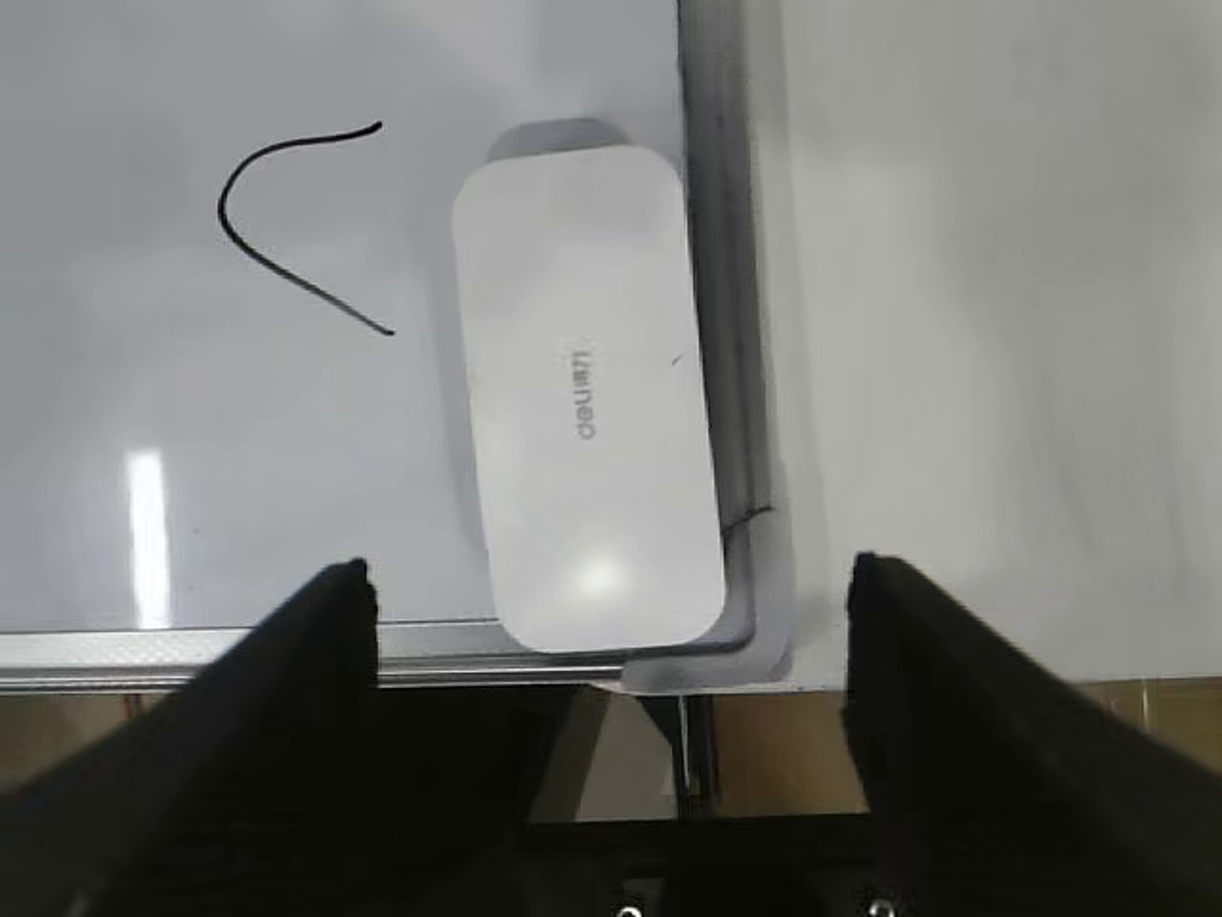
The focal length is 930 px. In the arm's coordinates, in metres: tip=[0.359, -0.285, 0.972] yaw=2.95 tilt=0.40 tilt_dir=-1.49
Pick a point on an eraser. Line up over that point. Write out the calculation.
Eraser: pixel (587, 392)
Spot straight below the gripper: (647, 504)
Gap right in the image: about -0.016 m
Gap up in the image: about 0.028 m
Image right, in the arm's axes = (cos(yaw), sin(yaw)) = (cos(2.95), sin(2.95)) = (-0.982, 0.190)
Image up, in the arm's axes = (-sin(yaw), cos(yaw)) = (-0.190, -0.982)
Move = gap right * image right + gap up * image up = -0.016 * (-0.982, 0.190) + 0.028 * (-0.190, -0.982) = (0.010, -0.031) m
New position = tip + move = (0.359, -0.285) + (0.010, -0.031) = (0.369, -0.316) m
Length of the move = sqrt(0.010^2 + (-0.031)^2) = 0.033 m
Lined up to begin with (within 0.02 m)? 0.033 >= 0.02, so no
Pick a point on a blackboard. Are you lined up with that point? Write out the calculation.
Blackboard: pixel (115, 230)
Spot straight below the gripper: (647, 504)
Gap right in the image: about -0.163 m
Gap up in the image: about 0.076 m
Image right, in the arm's axes = (cos(yaw), sin(yaw)) = (cos(2.95), sin(2.95)) = (-0.982, 0.190)
Image up, in the arm's axes = (-sin(yaw), cos(yaw)) = (-0.190, -0.982)
Move = gap right * image right + gap up * image up = -0.163 * (-0.982, 0.190) + 0.076 * (-0.190, -0.982) = (0.146, -0.106) m
New position = tip + move = (0.359, -0.285) + (0.146, -0.106) = (0.505, -0.391) m
Length of the move = sqrt(0.146^2 + (-0.106)^2) = 0.180 m
Lined up (within 0.02 m)? 0.180 >= 0.02, so no
